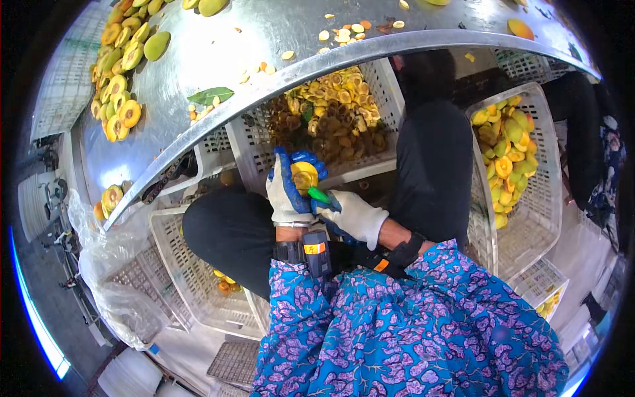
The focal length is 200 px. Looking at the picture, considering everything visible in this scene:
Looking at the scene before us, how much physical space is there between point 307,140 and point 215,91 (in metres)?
0.331

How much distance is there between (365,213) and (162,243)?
69.0cm

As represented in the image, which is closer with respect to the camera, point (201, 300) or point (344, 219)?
point (344, 219)

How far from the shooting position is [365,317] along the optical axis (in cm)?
22.4

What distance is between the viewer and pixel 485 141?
1.297ft

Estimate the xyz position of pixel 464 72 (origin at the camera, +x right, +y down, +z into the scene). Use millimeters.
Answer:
(499, -483, 458)

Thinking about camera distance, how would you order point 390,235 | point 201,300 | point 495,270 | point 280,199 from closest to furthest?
point 390,235 < point 280,199 < point 495,270 < point 201,300

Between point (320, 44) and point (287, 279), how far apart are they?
33.8cm

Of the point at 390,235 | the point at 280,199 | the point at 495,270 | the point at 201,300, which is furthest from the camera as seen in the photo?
the point at 201,300

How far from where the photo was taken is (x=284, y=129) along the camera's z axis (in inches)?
22.32

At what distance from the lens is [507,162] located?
0.405 metres

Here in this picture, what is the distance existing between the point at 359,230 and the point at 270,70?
0.256 meters

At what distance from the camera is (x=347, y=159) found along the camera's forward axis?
53.1 cm

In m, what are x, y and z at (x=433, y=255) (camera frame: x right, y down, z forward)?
(0.161, 0.065, 0.257)

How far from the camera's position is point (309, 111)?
526 millimetres

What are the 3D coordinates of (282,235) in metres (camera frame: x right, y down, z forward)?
(-0.064, 0.040, 0.317)

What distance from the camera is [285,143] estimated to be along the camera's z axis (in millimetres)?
572

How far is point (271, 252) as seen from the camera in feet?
1.039

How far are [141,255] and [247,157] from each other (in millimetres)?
746

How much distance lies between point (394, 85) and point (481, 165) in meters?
0.242

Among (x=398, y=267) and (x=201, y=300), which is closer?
(x=398, y=267)

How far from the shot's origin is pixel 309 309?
0.931 ft

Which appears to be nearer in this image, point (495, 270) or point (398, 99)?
point (398, 99)
